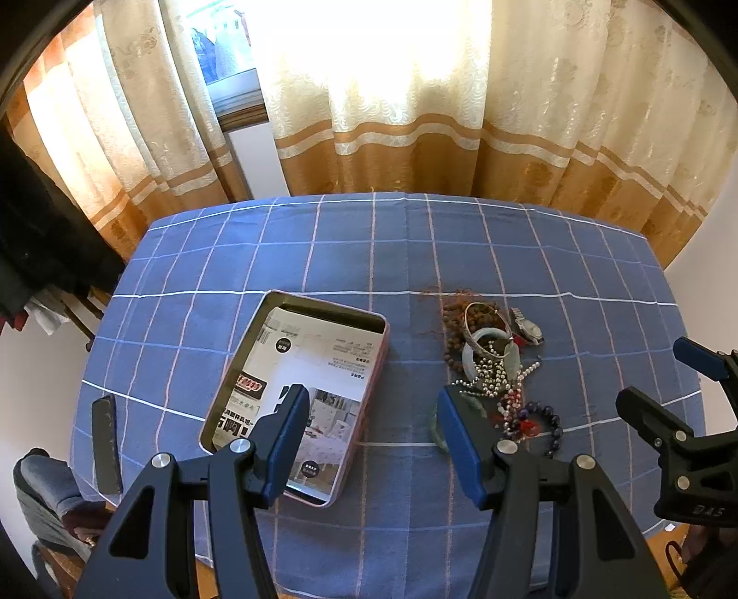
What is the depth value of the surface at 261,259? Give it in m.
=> 0.40 m.
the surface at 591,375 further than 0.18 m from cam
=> Yep.
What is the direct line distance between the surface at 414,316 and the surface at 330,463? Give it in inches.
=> 8 in.
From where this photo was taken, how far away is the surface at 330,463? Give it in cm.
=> 26 cm.
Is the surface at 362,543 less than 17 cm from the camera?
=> Nope.
